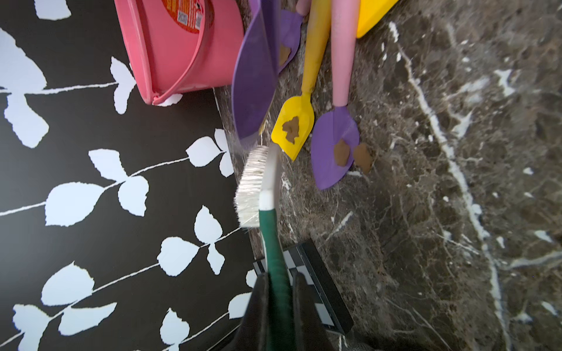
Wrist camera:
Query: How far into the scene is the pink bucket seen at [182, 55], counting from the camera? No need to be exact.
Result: 31 cm or so.
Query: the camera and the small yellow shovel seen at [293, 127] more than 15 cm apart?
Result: Yes.
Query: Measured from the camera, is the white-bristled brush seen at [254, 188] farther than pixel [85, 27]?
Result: No.
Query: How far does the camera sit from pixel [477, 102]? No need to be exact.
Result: It's about 15 cm away.
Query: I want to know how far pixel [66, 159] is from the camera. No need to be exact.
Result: Estimated at 41 cm.
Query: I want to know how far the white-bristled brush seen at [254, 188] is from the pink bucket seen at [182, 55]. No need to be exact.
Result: Around 28 cm, point to point.
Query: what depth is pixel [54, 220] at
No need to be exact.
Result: 40 cm from the camera.
